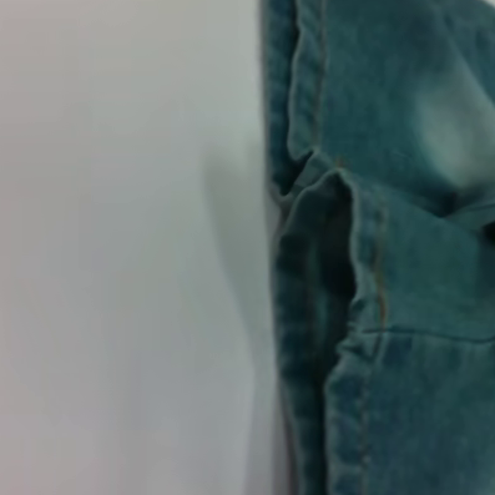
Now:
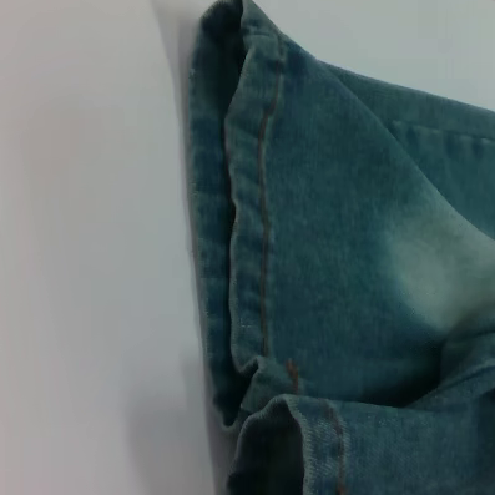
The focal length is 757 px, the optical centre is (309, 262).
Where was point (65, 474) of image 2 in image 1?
[155, 192]
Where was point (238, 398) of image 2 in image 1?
[291, 179]
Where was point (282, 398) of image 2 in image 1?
[337, 170]
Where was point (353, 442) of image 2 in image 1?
[391, 217]
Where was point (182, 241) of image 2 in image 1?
[254, 46]
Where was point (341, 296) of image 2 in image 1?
[377, 132]
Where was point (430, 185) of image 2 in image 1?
[462, 61]
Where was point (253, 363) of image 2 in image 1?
[308, 152]
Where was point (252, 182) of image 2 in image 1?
[314, 16]
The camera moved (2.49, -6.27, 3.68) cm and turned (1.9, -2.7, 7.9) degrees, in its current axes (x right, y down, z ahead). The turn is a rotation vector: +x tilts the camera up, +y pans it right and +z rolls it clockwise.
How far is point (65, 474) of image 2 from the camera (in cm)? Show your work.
Match in image 1: (155, 192)
Lens distortion: small
With the camera's turn undone = (155, 192) rotated by (-1.9, 2.7, -7.9) degrees = (186, 237)
Parallax in y = 237 - 474 = -237 px
Pixels from centre = 237 - 262 = -25 px
Depth = (focal length * move down - pixels from centre * move ahead) / parallax = (757 * (-6.27) - (-25) * 3.68) / (-237) = (-4746.39 - (-92)) / (-237) = -4654.39 / (-237) = 19.6 cm
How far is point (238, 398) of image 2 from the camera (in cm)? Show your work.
Match in image 1: (291, 179)
Lens distortion: small
With the camera's turn undone = (291, 179) rotated by (-1.9, 2.7, -7.9) degrees = (317, 205)
Parallax in y = 205 - 398 = -193 px
Pixels from centre = 205 - 262 = -57 px
Depth = (focal length * move down - pixels from centre * move ahead) / parallax = (757 * (-6.27) - (-57) * 3.68) / (-193) = (-4746.39 - (-209.76)) / (-193) = -4536.63 / (-193) = 23.5 cm
